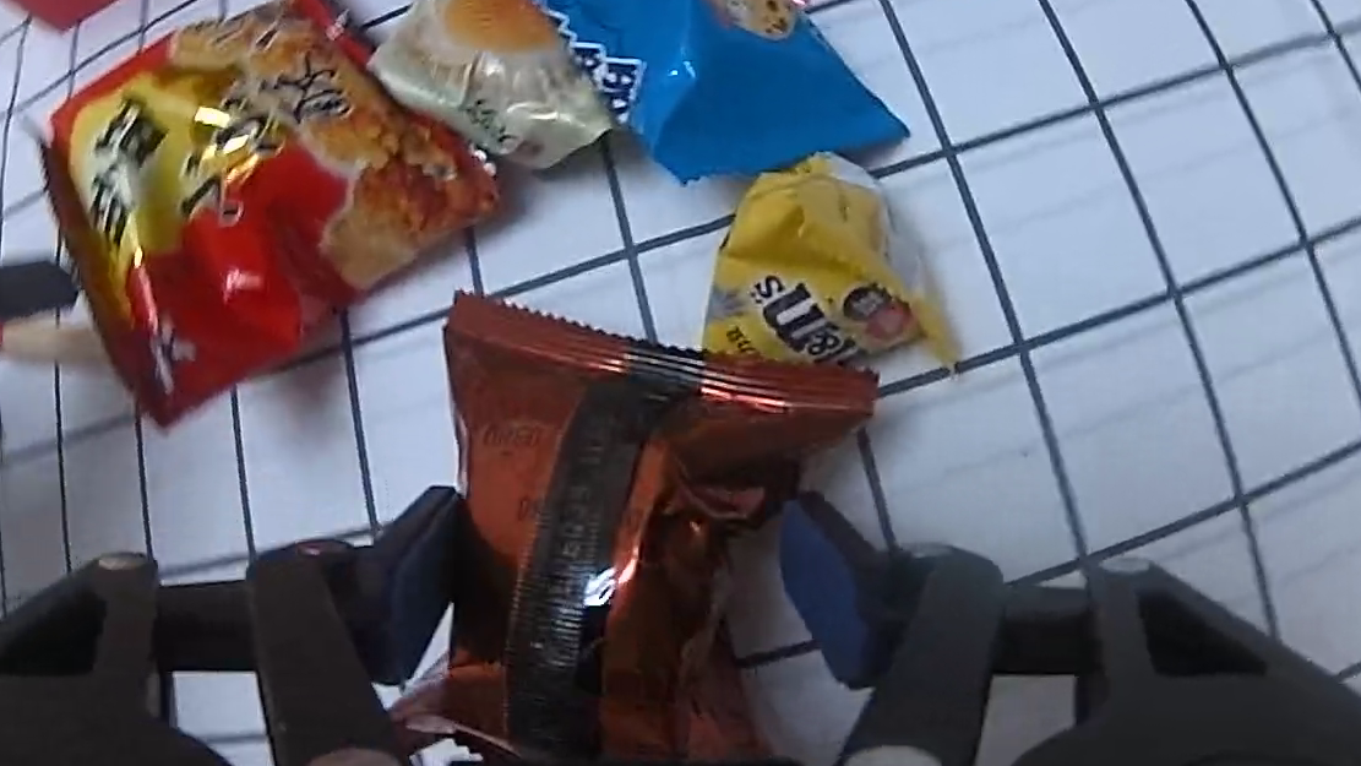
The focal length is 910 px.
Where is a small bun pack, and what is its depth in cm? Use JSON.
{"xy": [489, 74], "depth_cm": 19.7}
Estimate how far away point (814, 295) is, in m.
0.17
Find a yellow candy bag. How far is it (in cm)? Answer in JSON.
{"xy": [820, 270], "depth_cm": 16.4}
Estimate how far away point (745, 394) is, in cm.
13.7
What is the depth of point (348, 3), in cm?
26.1
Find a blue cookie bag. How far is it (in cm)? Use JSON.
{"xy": [684, 27], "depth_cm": 17.2}
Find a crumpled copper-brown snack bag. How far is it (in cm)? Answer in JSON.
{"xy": [635, 443], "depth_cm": 13.1}
